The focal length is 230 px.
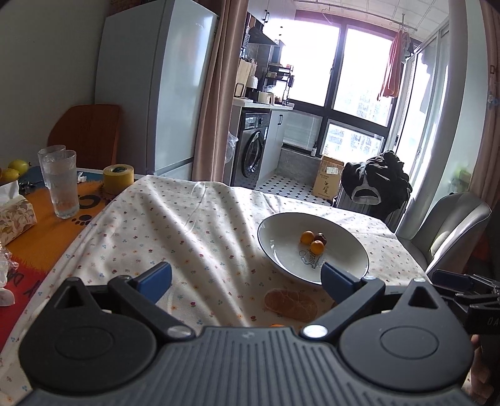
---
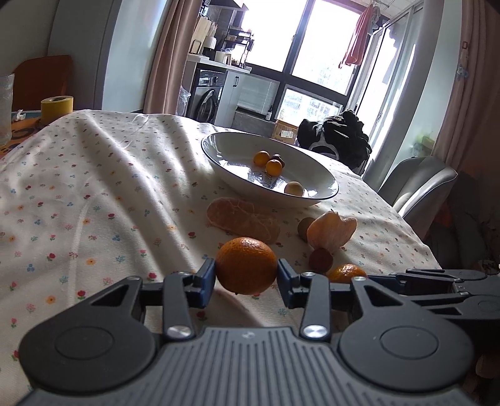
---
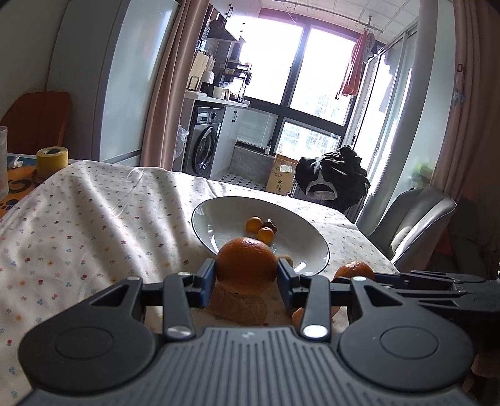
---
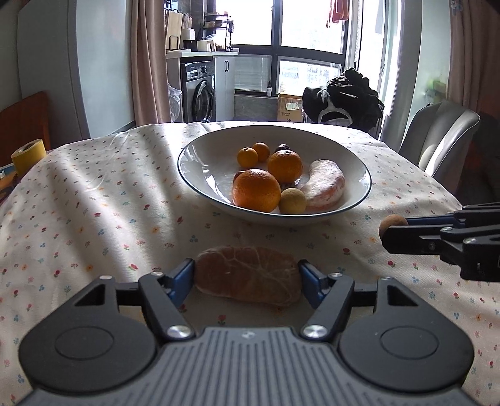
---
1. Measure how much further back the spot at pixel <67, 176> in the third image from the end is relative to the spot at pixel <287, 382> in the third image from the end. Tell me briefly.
By about 17.5 centimetres.
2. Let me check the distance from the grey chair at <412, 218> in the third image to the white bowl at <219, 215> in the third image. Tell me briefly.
Somewhere around 110.1 centimetres.
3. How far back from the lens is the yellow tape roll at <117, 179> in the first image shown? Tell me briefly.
About 47.9 centimetres.
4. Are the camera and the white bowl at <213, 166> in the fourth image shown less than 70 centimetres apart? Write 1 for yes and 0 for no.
1
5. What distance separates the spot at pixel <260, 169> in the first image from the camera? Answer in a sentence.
Its depth is about 245.6 centimetres.
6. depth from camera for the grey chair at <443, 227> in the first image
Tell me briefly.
Estimated at 92.2 centimetres.
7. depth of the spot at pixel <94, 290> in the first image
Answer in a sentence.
It's roughly 8.1 centimetres from the lens.
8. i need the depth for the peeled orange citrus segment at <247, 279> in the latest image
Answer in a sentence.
The depth is 13.5 centimetres.
